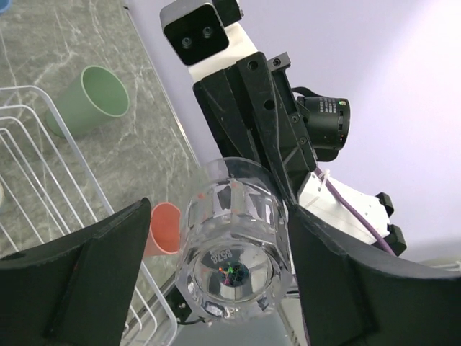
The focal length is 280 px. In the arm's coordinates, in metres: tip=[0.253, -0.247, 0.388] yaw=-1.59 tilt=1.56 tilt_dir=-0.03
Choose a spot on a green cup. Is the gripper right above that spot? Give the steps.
Green cup: at (82, 113)
Going straight down, the gripper lands at: (218, 208)
Gap right in the picture ≈ 0.000 m
Gap up in the picture ≈ 0.262 m
Picture right, in the arm's axes = (cos(yaw), sin(yaw)) = (cos(-1.59), sin(-1.59)) = (-0.019, -1.000)
Picture up, in the arm's axes = (-sin(yaw), cos(yaw)) = (1.000, -0.019)
Move = gap right × picture right + gap up × picture up = 0.000 × (-0.019, -1.000) + 0.262 × (1.000, -0.019) = (0.262, -0.005) m
New position = tip + move = (0.253, -0.247) + (0.262, -0.005) = (0.515, -0.252) m
Distance to move = √(0.262² + (-0.005)²) = 0.262 m
Lined up (within 0.02 m)? 0.262 ≥ 0.02, so no
